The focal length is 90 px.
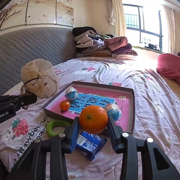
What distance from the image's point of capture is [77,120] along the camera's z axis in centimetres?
10.5

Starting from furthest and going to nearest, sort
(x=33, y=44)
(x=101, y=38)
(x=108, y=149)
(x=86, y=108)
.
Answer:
(x=101, y=38) → (x=33, y=44) → (x=108, y=149) → (x=86, y=108)

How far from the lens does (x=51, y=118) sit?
26.1cm

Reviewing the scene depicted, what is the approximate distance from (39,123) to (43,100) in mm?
138

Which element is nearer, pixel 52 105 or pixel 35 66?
pixel 35 66

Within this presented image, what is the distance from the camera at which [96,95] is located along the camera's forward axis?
1.169ft

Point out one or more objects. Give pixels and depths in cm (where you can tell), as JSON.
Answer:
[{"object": "snack packet", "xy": [90, 144], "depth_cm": 15.5}, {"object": "tray", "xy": [133, 109]}, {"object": "bedsheet", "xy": [150, 97], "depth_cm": 31.0}, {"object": "ring", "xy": [53, 125]}, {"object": "orange", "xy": [93, 119], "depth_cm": 9.7}]

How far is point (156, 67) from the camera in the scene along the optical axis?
2.073ft

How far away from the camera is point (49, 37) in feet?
2.776

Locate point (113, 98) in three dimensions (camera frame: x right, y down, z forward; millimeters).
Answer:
(93, 34, 333)

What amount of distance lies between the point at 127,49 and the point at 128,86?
87.6cm

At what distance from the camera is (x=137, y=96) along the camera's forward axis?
1.098ft

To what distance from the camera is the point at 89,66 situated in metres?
0.708

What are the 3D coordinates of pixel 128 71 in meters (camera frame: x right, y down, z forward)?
(0.293, -0.149, 0.585)

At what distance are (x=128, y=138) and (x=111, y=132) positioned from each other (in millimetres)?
23

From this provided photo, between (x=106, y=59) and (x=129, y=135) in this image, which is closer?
(x=129, y=135)

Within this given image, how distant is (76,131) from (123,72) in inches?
22.52

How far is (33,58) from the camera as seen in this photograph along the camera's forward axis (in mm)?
701
